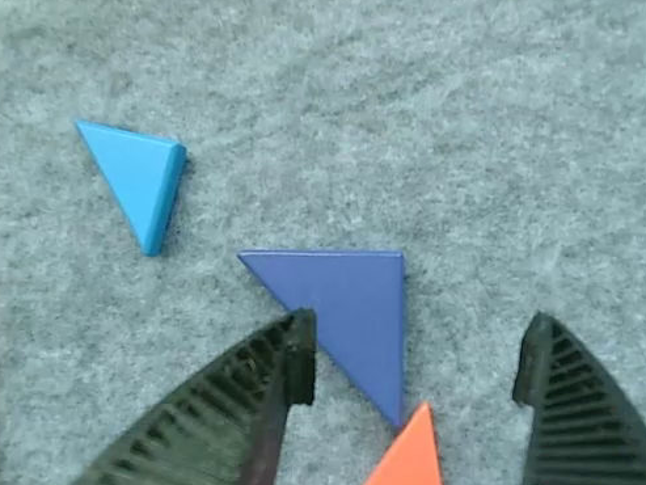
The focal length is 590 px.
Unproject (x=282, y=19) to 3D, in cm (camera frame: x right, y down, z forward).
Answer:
(-1.3, -7.0, 18.3)

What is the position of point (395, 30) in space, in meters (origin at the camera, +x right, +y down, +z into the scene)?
(0.022, -0.065, 0.177)

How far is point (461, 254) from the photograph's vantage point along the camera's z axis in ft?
0.549

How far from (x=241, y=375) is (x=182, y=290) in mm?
78

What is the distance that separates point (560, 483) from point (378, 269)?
86mm

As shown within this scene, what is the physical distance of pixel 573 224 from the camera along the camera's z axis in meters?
0.163

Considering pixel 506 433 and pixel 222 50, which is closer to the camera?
pixel 506 433

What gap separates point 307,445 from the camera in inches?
6.68

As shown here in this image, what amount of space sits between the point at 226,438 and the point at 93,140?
0.391 feet

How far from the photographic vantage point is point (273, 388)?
104 mm

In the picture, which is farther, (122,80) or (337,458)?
(122,80)

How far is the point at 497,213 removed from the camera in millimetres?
167

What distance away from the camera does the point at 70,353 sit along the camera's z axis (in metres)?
0.183

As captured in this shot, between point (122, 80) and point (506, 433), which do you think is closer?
point (506, 433)

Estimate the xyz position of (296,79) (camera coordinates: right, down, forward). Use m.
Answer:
(-0.008, -0.050, 0.180)

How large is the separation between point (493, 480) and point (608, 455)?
8.3 cm

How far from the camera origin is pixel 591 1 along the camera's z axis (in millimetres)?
168

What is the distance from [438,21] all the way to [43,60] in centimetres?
12.7

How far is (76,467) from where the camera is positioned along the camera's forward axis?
18.1 cm

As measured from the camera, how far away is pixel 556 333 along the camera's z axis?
0.381 ft

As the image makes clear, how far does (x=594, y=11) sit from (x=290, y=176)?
102 mm
